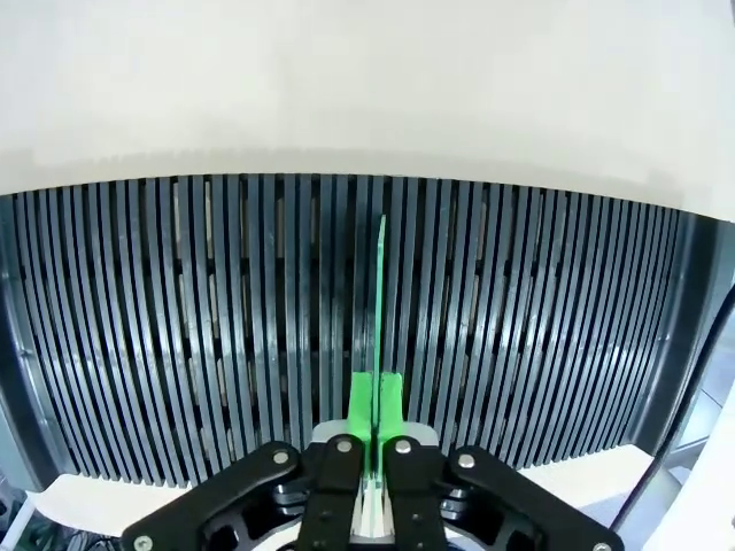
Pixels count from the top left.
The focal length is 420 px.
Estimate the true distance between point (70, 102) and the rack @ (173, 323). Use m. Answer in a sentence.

A string stretched from point (70, 102) to the rack @ (173, 323) would measure 0.134 meters.

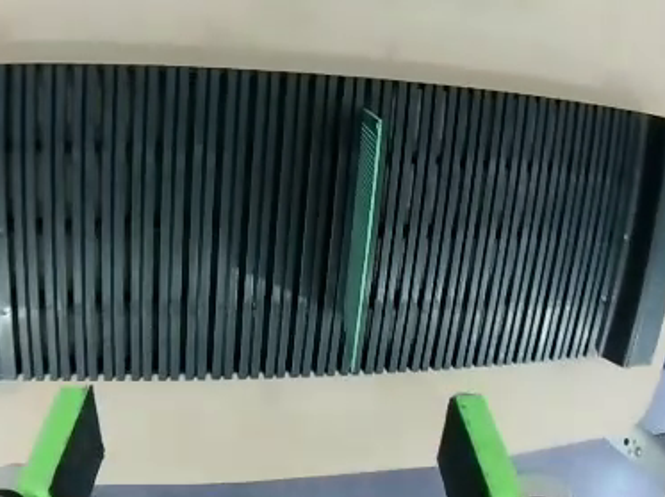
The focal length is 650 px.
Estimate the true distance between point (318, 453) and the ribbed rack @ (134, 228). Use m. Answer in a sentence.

A string stretched from point (318, 453) to the ribbed rack @ (134, 228) would measure 0.206 meters.

